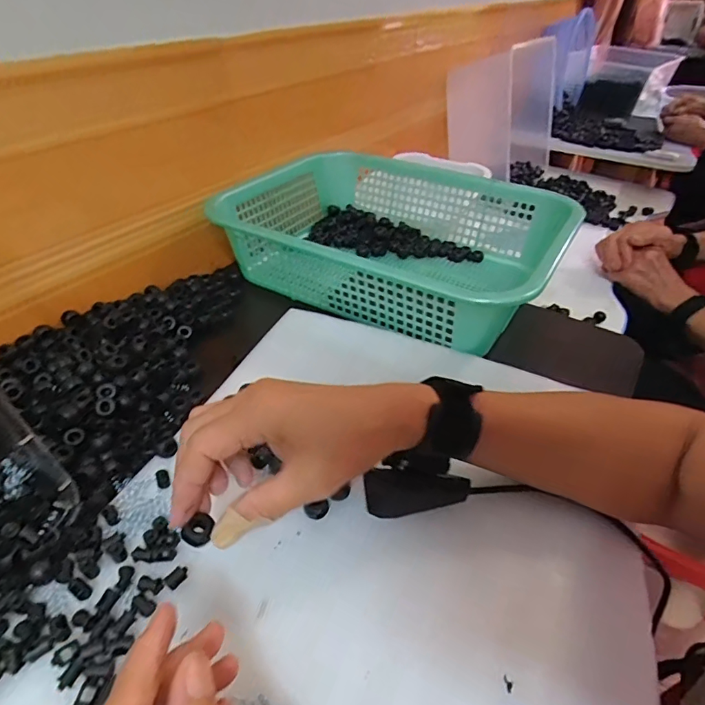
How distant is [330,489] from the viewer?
0.258 meters

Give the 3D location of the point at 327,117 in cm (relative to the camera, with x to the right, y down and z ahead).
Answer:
(-5.1, -47.9, 94.9)

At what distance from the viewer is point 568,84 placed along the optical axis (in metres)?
1.697

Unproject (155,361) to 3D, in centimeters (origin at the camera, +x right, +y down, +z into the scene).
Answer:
(-18.5, 0.8, 43.7)

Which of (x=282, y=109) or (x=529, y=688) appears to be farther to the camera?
(x=282, y=109)

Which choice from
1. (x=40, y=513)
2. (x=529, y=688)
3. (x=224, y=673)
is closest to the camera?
(x=224, y=673)

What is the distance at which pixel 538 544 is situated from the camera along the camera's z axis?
1.040ft

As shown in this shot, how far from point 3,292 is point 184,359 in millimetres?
165

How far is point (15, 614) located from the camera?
28.1cm

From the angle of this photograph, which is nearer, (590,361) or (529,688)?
(529,688)

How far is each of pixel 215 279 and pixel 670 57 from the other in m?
1.854

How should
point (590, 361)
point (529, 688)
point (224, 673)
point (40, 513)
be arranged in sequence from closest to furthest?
point (224, 673), point (529, 688), point (40, 513), point (590, 361)

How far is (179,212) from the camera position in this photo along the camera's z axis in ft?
1.881

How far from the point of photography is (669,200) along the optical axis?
1.133m

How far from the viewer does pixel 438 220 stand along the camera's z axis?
2.245 feet

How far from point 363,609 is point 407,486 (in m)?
0.078

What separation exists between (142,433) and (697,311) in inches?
31.30

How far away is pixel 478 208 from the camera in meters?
0.642

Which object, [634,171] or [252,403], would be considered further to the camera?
[634,171]

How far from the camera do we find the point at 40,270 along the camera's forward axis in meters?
0.444

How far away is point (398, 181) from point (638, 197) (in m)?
0.766

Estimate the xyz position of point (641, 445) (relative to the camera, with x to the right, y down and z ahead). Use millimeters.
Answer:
(188, 60, 303)

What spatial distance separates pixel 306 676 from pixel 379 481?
0.371ft
